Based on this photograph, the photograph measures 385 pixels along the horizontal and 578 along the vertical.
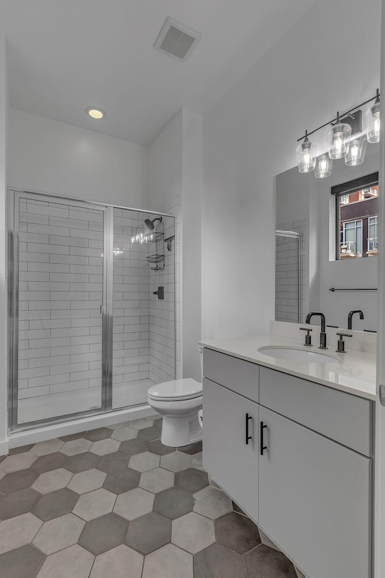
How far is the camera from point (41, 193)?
247 cm

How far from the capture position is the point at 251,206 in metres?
2.29

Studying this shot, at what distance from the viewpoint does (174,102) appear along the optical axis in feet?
9.27

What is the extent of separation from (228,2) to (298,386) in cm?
222

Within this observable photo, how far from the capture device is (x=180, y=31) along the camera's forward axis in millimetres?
2037

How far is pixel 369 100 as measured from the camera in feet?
4.82

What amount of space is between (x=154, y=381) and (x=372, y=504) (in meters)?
2.54

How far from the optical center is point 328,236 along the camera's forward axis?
1.69 metres

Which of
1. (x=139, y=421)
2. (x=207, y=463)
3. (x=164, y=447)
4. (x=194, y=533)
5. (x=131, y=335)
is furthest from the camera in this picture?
(x=131, y=335)

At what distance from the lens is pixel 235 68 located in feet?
7.72

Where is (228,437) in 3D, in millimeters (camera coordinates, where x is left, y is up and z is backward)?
(-183, -744, -1521)

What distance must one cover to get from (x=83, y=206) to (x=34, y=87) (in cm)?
107

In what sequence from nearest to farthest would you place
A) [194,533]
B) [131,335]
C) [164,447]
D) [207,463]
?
1. [194,533]
2. [207,463]
3. [164,447]
4. [131,335]

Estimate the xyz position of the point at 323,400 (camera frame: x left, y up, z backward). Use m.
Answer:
(-0.45, -0.38, -1.04)

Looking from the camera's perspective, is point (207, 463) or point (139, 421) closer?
point (207, 463)

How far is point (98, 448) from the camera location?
2.22 meters

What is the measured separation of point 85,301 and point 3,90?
174 cm

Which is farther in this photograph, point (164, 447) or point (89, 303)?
point (89, 303)

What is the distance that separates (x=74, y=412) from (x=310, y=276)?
2.20 metres

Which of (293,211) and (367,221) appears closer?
(367,221)

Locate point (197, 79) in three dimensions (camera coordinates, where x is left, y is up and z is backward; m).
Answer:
(-0.04, 1.73, -2.51)

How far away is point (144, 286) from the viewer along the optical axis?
320 centimetres

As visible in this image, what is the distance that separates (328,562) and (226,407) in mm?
679
